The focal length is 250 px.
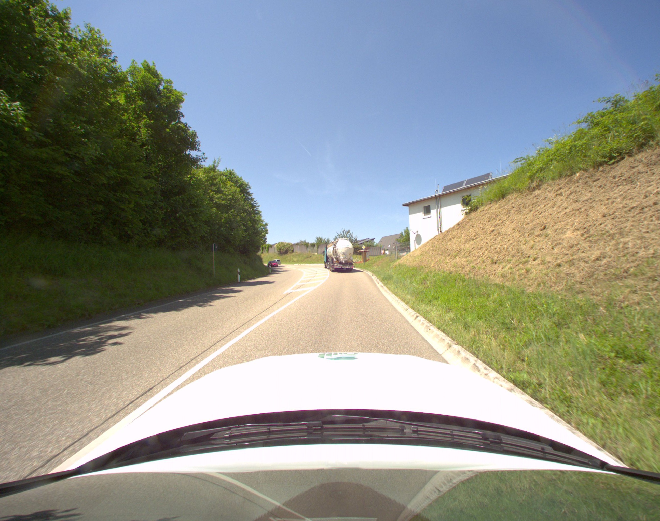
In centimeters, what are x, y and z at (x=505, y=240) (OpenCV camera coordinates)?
(531, -57, 767)

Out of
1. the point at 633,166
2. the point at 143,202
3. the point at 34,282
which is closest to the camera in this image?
the point at 633,166

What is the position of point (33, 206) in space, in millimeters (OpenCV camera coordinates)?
(-9460, -1637, 7765)

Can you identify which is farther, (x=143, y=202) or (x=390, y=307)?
(x=143, y=202)

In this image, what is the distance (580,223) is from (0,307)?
44.6 feet

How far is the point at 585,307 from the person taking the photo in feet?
11.8

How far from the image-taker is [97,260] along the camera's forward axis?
948 cm

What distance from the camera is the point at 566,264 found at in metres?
4.95

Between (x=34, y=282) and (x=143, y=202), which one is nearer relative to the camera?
(x=34, y=282)

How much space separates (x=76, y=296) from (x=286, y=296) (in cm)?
678

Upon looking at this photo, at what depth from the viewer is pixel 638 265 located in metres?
3.71

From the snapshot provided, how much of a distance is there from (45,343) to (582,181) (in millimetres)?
13040

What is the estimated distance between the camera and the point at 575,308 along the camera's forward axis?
3.77 m

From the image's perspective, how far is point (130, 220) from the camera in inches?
465

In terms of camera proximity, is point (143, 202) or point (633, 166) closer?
point (633, 166)

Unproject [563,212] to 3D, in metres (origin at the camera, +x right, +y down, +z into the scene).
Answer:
(5.98, -1.21, 6.46)

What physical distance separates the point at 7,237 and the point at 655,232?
52.2ft

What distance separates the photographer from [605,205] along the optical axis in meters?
5.43

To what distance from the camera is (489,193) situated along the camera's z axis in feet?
39.1

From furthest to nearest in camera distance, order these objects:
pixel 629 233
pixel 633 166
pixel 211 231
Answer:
pixel 211 231, pixel 633 166, pixel 629 233

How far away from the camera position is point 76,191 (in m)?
9.24

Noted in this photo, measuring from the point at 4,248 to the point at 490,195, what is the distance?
696 inches

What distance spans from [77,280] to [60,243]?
222cm
